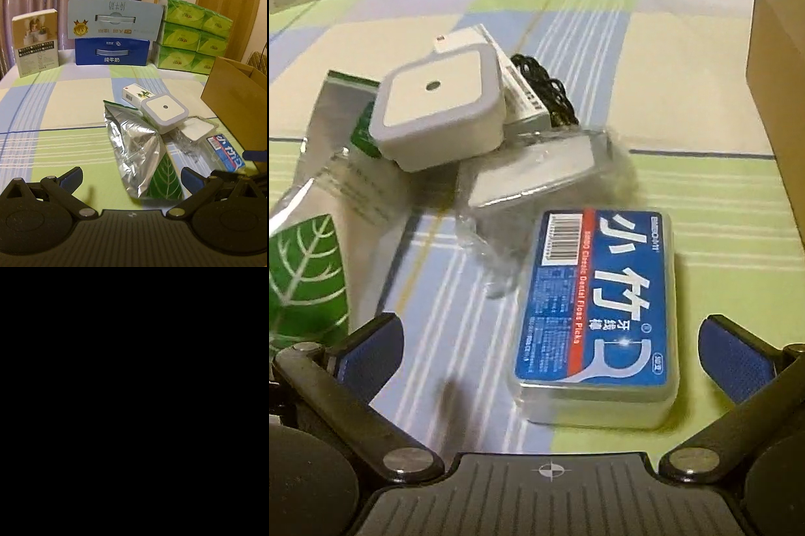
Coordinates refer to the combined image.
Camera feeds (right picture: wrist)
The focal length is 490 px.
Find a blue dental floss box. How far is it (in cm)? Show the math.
Location: (599, 313)
Edges: (522, 316), (675, 319)
Size in pixels = √((675 - 522)² + (319 - 316)²) = 153 px
Real size ≈ 5.2 cm
Distance = focal length × real size / size in pixels = 490 × 5.2 / 153 = 16.7 cm
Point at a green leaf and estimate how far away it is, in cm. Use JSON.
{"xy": [318, 228], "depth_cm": 19.0}
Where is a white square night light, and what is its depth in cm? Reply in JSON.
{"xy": [438, 108], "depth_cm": 21.6}
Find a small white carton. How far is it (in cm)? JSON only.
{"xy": [522, 89], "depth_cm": 26.4}
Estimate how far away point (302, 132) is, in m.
0.310
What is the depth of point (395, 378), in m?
0.180
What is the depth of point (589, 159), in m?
0.201
